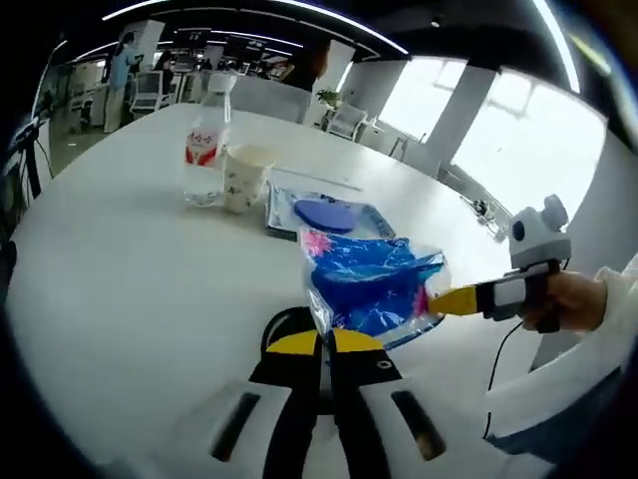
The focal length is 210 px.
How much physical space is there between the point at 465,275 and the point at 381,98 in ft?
15.611

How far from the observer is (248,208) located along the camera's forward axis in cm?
27.6

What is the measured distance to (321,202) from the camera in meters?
0.368

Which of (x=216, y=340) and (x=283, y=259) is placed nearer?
(x=216, y=340)

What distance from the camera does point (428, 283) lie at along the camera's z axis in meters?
0.175

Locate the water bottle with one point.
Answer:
(206, 146)

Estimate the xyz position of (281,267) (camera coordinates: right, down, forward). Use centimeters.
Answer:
(-5.1, 3.5, 23.8)

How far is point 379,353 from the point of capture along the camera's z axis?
3.28 inches

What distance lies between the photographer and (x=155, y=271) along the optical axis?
16.0cm

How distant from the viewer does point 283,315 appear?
0.189 metres

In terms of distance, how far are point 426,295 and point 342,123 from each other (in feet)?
10.968

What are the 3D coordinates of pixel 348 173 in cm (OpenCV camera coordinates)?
(6.5, -18.3, 57.9)

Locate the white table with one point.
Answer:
[120, 288]

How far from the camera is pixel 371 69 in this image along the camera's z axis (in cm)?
418.4

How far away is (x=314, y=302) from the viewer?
0.399 ft

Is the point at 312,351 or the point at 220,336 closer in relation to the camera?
the point at 312,351

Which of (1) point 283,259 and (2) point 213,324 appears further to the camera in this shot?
(1) point 283,259

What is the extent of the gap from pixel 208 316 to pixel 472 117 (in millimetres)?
3155

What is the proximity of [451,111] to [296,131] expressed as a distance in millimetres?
2785

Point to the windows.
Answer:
[519,140]
